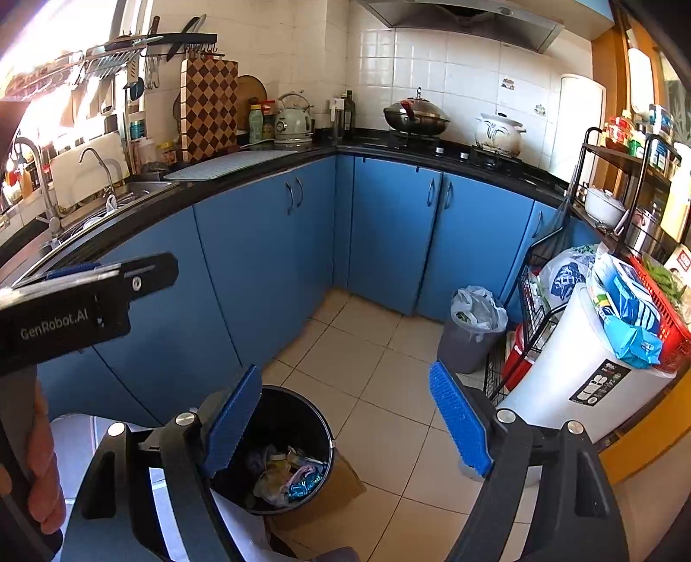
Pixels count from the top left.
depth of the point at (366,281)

135.1 cm

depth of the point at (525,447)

5.8 cm

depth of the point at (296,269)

103.0 cm

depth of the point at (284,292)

100.2 cm

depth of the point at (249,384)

10.2 cm

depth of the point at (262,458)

45.9 cm

